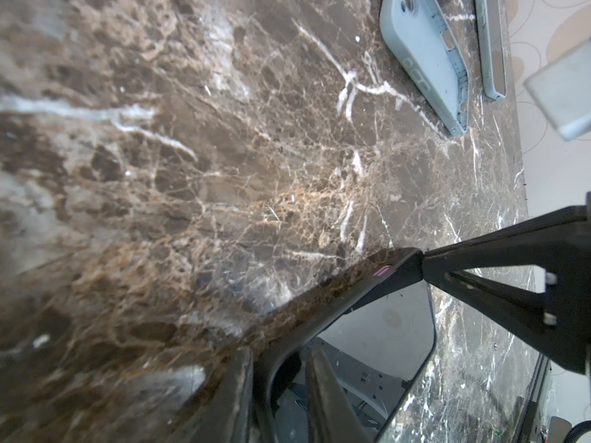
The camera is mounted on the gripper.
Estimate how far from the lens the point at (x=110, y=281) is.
Along the camera's viewing axis, the point at (x=110, y=281) is 0.070 meters out.

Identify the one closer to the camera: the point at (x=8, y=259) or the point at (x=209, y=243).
Checking the point at (x=8, y=259) against the point at (x=209, y=243), the one with less depth is the point at (x=8, y=259).

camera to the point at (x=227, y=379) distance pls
Judging by eye, the point at (x=227, y=379) is 0.075 meters from the camera.

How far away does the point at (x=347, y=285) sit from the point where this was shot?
The camera is separated from the point at (x=347, y=285) by 0.143 meters.

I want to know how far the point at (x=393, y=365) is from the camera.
Along the camera's viewing axis, the point at (x=393, y=365) is 0.158 meters out.

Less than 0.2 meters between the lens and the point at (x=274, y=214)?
yes

